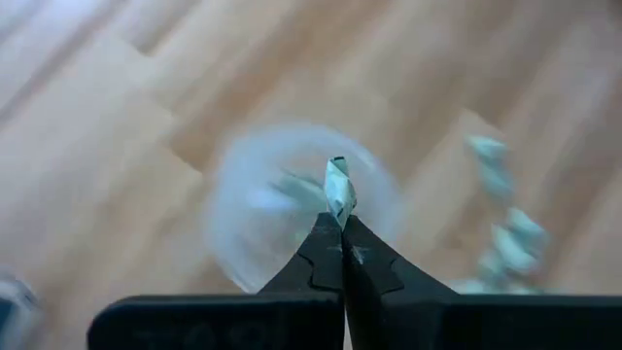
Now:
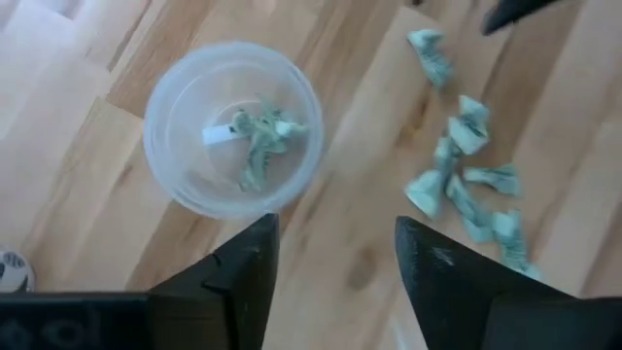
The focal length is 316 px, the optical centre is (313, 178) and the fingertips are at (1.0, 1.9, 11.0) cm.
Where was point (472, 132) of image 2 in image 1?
[523, 249]
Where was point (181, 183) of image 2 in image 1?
[227, 243]
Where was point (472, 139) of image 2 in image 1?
[522, 256]
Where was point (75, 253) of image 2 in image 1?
[92, 297]
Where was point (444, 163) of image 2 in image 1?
[494, 278]
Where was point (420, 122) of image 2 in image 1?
[470, 230]
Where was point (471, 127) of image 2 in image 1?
[522, 244]
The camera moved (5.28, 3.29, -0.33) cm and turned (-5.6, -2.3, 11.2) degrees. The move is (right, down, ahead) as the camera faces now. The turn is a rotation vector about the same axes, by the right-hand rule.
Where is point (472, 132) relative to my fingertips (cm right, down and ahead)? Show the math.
Same point in image 1: (523, 249)
Lens distortion: small
Corrected for the turn = (523, 249) rotated by (5.6, 2.3, -11.2) degrees = (546, 175)
Parallax in x = 546 − 472 = 74 px
Pixels from centre = 546 − 313 = 233 px
Depth = (focal length × move right − pixels from centre × move ahead) / parallax = (316 × 5.28 − 233 × (-0.33)) / 74 = (1668.48 − (-76.89)) / 74 = 1745.37 / 74 = 23.6 cm
Right of the camera = (x − centre x) × depth / focal length = (472 − 313) × 23.6 / 316 = 11.9 cm
Down from the camera = (y − centre y) × depth / focal length = (132 − 178) × 23.6 / 316 = -3.4 cm
Offset = (right, down, depth) − fingertips = (11.9, -3.4, 23.6) − (1.0, 1.9, 11.0) = (10.9, -5.3, 12.6) cm
Would the fingertips close on that exact spot? no
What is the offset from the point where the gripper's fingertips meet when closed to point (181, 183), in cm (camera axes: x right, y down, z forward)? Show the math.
Same point in image 1: (227, 243)
Lens distortion: small
Corrected for the turn = (227, 243) rotated by (5.6, 2.3, -11.2) degrees = (253, 225)
Parallax in x = 253 − 181 = 72 px
Pixels from centre = 253 − 313 = -60 px
Depth = (focal length × move right − pixels from centre × move ahead) / parallax = (316 × 5.28 − (-60) × (-0.33)) / 72 = (1668.48 − 19.8) / 72 = 1648.68 / 72 = 22.9 cm
Right of the camera = (x − centre x) × depth / focal length = (181 − 313) × 22.9 / 316 = -9.6 cm
Down from the camera = (y − centre y) × depth / focal length = (183 − 178) × 22.9 / 316 = 0.4 cm
Offset = (right, down, depth) − fingertips = (-9.6, 0.4, 22.9) − (1.0, 1.9, 11.0) = (-10.6, -1.5, 11.9) cm
Would the fingertips close on that exact spot? no
